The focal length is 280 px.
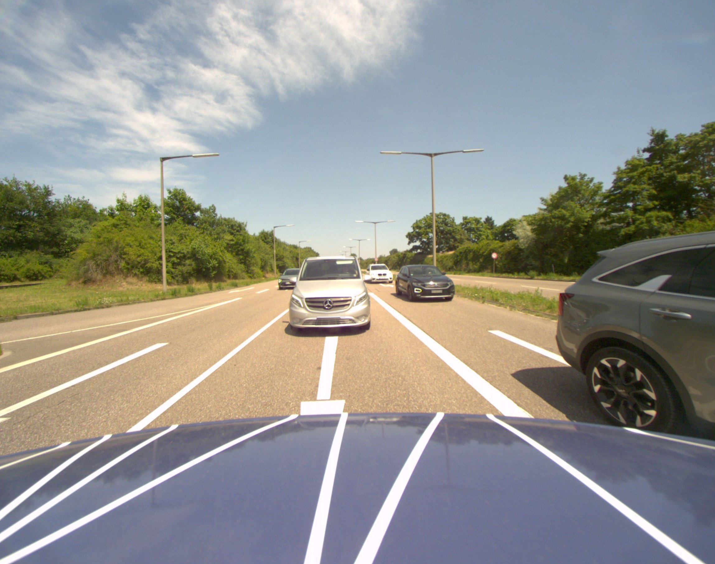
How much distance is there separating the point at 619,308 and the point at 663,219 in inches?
997

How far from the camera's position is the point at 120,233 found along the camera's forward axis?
906 inches

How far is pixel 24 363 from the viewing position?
5.30 meters

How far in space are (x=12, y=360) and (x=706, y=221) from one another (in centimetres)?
3228

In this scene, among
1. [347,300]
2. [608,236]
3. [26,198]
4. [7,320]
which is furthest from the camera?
[26,198]

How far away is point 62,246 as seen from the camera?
37977 mm

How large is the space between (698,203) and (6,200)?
69.7 m

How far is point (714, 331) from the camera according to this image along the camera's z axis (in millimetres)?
2004

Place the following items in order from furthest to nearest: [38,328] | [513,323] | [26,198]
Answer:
[26,198] → [38,328] → [513,323]

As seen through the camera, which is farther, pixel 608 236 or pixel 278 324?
pixel 608 236

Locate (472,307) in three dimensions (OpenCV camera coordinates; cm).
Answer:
(422, 94, 1072)

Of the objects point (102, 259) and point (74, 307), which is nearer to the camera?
point (74, 307)

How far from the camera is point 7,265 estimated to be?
1164 inches

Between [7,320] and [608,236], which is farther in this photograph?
[608,236]

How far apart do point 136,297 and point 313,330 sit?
51.5 ft

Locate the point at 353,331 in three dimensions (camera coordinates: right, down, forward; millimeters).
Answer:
(-97, 1054, 6151)

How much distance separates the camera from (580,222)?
932 inches

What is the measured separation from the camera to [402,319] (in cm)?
877

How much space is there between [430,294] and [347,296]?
20.3 ft

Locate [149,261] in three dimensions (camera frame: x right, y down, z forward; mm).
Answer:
(-16166, -1629, 21199)

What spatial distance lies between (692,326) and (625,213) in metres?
25.8

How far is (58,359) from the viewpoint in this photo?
5.53 metres

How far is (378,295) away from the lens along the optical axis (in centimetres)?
1548
